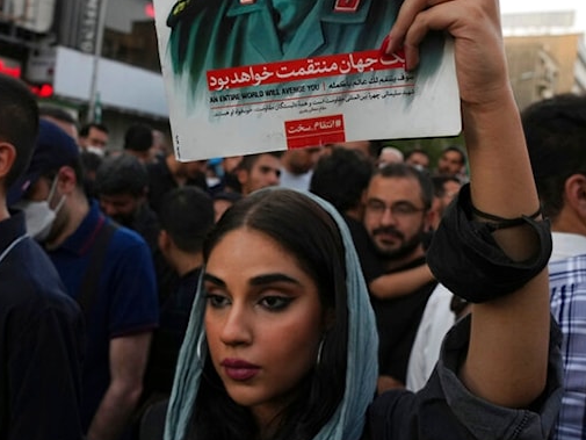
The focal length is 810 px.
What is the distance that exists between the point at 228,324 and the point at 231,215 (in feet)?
0.88

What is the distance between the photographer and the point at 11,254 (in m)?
2.23

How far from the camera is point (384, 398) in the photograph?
1.57 metres

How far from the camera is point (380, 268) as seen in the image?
150 inches

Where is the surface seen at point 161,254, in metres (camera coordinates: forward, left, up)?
(4.20, 0.69, -0.18)

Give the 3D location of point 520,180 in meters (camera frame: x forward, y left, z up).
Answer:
(1.16, -0.32, 0.06)

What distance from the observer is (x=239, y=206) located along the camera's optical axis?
5.75ft

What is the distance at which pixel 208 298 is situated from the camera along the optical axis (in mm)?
1729

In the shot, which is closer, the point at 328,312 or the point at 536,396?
the point at 536,396

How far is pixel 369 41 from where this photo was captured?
3.61 feet

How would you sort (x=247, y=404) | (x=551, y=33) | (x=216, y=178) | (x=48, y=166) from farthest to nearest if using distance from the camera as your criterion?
(x=551, y=33) > (x=216, y=178) > (x=48, y=166) > (x=247, y=404)

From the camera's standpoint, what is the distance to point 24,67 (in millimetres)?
20930

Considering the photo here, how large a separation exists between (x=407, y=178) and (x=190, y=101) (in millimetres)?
2761

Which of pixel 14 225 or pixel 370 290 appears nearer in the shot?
pixel 14 225

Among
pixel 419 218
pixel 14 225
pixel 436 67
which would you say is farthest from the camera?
pixel 419 218

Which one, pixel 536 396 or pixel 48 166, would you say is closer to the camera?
pixel 536 396

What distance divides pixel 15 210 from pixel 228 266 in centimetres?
161

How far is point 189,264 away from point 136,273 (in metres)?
0.56

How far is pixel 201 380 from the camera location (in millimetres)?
1732

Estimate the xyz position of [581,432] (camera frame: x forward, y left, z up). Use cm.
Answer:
(162, -55, -41)

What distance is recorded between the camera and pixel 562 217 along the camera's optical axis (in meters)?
2.35

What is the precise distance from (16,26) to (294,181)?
1609 centimetres

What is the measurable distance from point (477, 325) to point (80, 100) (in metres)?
21.8
